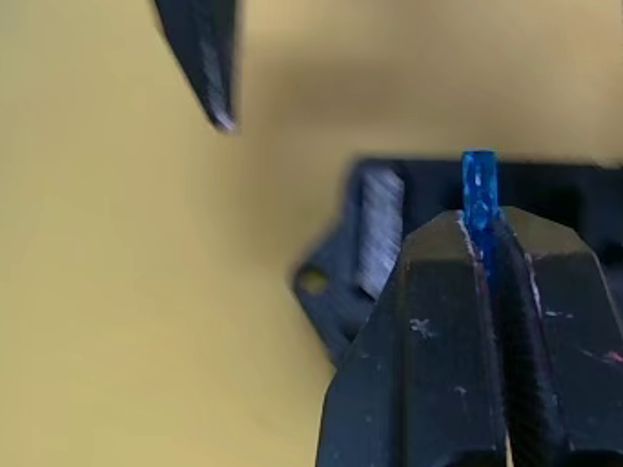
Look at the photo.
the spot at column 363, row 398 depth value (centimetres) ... 6.6
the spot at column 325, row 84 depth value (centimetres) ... 15.4
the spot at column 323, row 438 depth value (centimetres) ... 6.4
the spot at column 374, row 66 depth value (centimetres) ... 15.4
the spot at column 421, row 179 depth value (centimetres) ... 12.6
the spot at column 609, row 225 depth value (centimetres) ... 11.5
